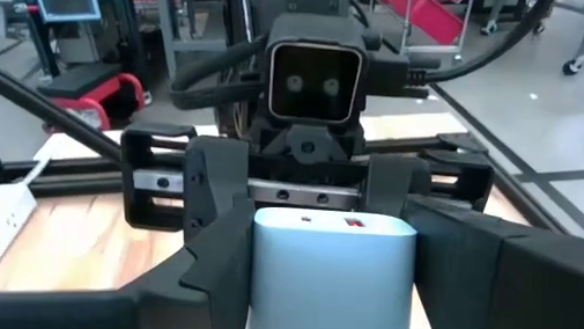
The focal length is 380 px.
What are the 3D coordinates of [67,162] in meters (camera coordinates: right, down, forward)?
(-0.329, -0.003, 0.540)

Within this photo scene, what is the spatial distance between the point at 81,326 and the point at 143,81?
2.442m

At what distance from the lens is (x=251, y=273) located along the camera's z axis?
3.52 inches

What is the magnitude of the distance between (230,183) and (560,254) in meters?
0.136

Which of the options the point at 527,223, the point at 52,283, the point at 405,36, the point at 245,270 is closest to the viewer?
the point at 245,270

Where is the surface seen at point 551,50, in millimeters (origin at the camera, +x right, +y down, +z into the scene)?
(2159, -951, 3101)

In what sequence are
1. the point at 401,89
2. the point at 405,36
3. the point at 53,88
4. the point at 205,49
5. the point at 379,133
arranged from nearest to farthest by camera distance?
the point at 401,89 → the point at 379,133 → the point at 53,88 → the point at 205,49 → the point at 405,36

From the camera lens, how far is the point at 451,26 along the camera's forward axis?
250.2 centimetres

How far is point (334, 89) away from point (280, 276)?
12.6 cm

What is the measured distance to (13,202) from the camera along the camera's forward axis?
44.7 cm

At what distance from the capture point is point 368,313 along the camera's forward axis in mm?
85

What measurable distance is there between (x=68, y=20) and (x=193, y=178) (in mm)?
1876

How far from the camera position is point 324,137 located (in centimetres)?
19.1

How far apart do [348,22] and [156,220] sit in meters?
0.147

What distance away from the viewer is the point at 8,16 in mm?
1725

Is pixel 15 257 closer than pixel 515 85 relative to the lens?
Yes

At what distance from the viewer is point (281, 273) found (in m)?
0.085

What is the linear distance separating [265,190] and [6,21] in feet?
7.182

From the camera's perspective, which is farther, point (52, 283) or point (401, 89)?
point (52, 283)

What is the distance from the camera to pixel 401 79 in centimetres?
23.2

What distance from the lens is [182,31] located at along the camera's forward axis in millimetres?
2286

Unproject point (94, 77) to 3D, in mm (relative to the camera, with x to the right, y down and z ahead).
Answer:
(-898, -396, 1662)

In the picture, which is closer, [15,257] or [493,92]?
[15,257]
